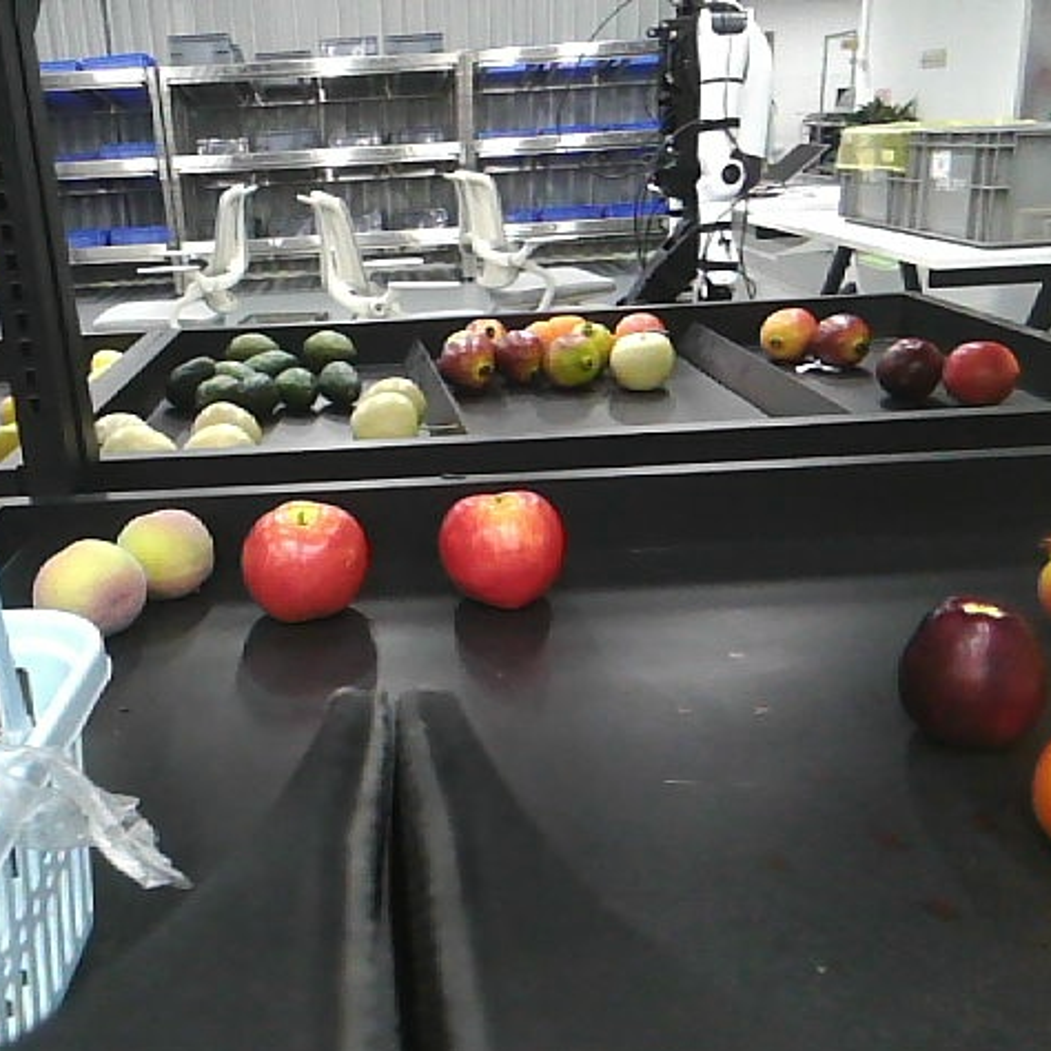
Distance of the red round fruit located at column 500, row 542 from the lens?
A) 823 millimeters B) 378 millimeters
A) 823 millimeters

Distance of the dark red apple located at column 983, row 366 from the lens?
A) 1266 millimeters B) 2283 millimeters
A) 1266 millimeters

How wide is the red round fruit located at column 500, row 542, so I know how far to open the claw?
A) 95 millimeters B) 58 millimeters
A) 95 millimeters

